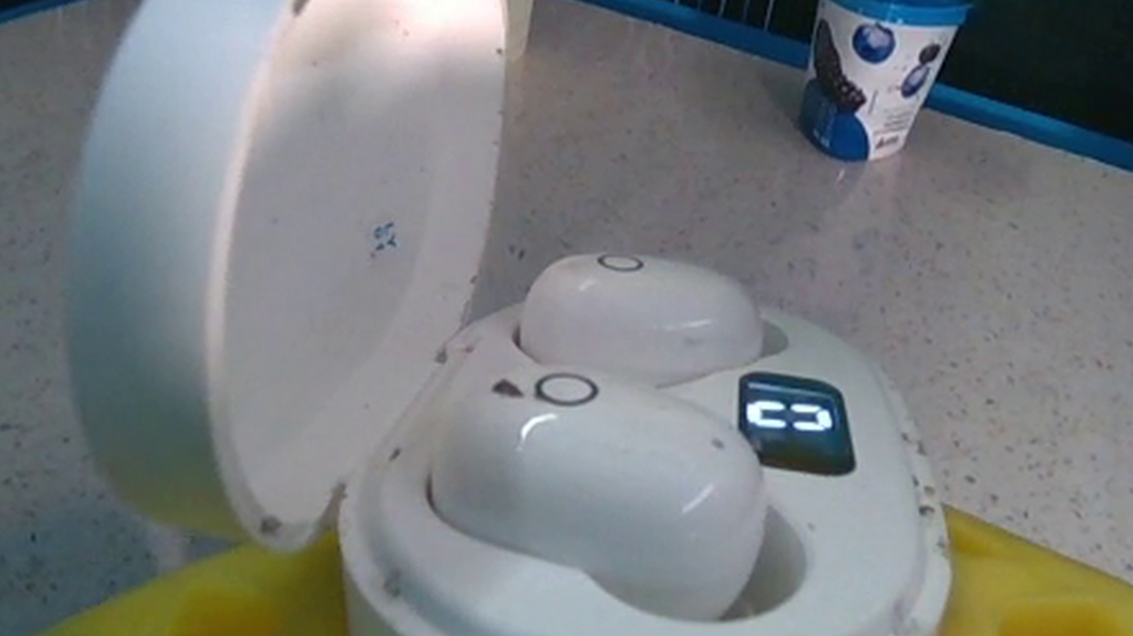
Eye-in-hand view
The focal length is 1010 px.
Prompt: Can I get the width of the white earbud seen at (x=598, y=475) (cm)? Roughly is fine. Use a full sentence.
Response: The white earbud seen at (x=598, y=475) measures 1 cm across.

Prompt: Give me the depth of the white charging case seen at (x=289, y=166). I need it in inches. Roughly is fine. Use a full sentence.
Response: The estimated depth of the white charging case seen at (x=289, y=166) from the camera is 2 in.

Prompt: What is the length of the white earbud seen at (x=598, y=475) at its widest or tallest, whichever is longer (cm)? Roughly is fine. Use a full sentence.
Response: The maximum extent of the white earbud seen at (x=598, y=475) is roughly 2 cm.

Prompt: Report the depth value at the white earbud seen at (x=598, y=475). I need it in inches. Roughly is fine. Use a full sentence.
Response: The range from the camera to the white earbud seen at (x=598, y=475) is 2 in.

